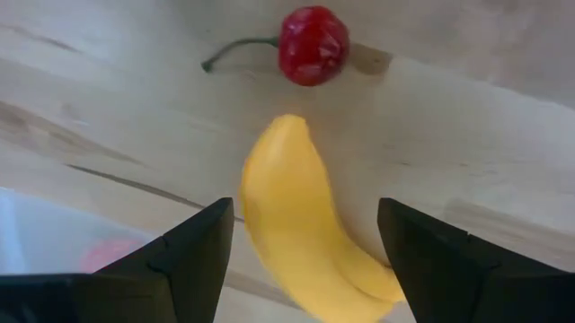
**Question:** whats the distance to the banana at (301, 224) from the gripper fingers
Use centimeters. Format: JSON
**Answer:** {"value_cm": 1.5}

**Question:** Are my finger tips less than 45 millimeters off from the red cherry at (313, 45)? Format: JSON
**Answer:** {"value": false}

